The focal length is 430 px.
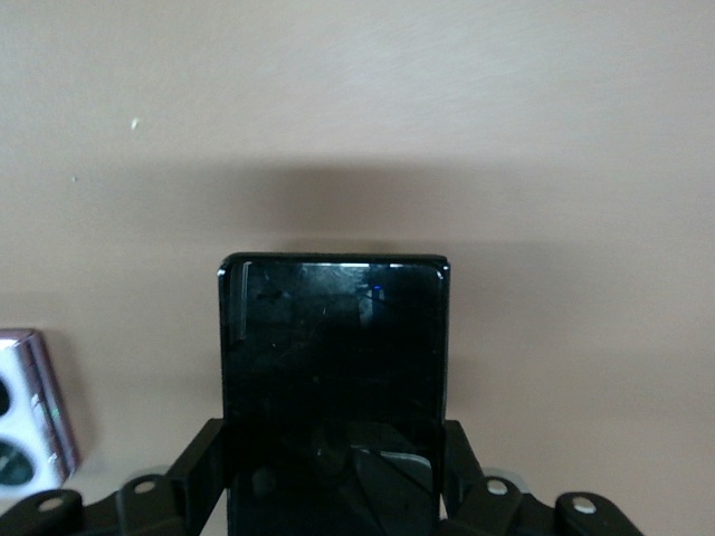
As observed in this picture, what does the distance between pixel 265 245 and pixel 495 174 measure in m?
0.099

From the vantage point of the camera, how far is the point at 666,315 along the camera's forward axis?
190 mm

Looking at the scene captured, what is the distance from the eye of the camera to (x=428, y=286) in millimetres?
124

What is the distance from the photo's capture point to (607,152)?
0.169m

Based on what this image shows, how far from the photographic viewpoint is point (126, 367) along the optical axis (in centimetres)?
20.7

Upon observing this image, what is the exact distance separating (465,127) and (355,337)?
0.095m

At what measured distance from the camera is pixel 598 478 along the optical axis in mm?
219

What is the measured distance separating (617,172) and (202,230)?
171 millimetres

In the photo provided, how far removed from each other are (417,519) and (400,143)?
132 millimetres

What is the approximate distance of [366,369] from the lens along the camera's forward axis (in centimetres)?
12.8

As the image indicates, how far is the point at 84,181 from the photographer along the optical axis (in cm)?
17.8

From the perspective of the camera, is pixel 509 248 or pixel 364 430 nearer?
pixel 364 430

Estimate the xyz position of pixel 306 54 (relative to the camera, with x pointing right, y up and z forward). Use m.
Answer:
(-0.020, 0.082, 0.161)

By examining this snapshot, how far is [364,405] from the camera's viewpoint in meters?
0.129

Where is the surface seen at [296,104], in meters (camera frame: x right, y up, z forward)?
(-0.025, 0.065, 0.167)

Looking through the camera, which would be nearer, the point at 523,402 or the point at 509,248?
the point at 509,248

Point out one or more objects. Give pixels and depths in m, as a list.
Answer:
- lavender-white phone (29, 408): 0.201 m

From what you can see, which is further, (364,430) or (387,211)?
(387,211)
